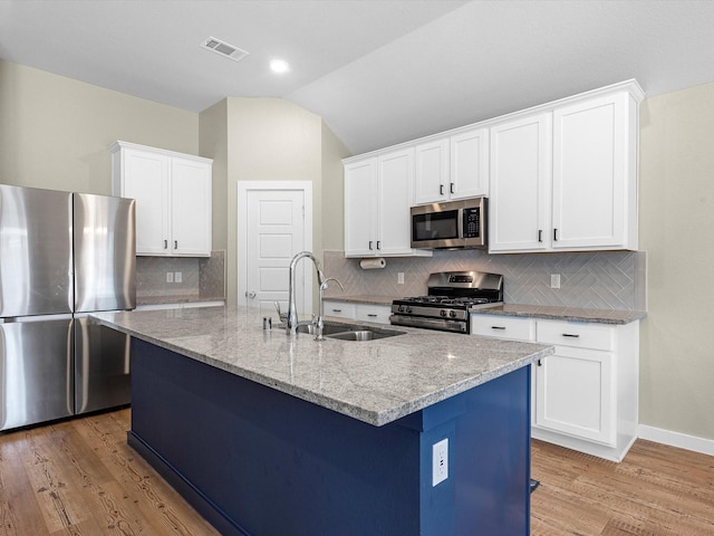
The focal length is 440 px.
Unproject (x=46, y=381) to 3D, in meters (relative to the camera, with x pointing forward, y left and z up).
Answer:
(3.32, 2.37, -0.87)

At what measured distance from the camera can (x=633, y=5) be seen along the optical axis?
8.35 feet

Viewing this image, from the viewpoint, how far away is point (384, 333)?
214cm

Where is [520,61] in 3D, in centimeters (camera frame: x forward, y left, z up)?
(320, -120, 151)

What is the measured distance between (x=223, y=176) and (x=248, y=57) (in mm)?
1274

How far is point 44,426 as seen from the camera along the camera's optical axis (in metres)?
3.32

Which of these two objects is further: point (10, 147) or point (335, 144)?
point (335, 144)

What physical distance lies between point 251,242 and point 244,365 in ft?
10.9

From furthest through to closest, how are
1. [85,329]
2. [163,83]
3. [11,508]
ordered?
1. [163,83]
2. [85,329]
3. [11,508]

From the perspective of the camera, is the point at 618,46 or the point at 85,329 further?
the point at 85,329

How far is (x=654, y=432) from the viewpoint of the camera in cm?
306

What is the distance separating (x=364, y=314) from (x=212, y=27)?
2701 millimetres

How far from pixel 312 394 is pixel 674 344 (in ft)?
9.80

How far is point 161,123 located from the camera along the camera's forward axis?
4.67 meters

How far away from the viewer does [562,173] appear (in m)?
3.07

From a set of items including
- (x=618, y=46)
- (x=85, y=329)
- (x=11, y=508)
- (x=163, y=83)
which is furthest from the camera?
(x=163, y=83)

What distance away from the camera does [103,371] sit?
11.9 feet

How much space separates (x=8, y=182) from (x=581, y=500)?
486cm

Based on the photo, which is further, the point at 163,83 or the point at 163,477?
the point at 163,83

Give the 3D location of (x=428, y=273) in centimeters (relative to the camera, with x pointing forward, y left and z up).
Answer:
(434, -72, -5)

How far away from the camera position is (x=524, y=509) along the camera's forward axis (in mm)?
1715

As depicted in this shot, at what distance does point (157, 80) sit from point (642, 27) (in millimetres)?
3930

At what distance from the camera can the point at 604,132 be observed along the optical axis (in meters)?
2.88
